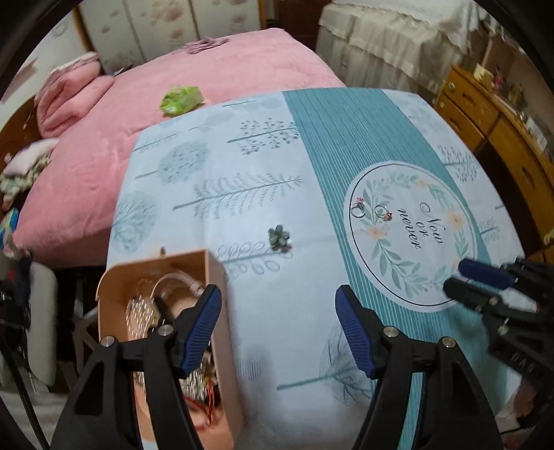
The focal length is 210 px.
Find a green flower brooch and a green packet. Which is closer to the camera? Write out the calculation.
Green flower brooch: pixel (279, 238), depth ≈ 21.6 cm
Green packet: pixel (180, 99), depth ≈ 51.2 cm
Compare the depths: 21.6 < 51.2
Closer to the camera: green flower brooch
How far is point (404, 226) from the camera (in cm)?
21.5
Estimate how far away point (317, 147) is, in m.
0.274
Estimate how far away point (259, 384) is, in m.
0.158
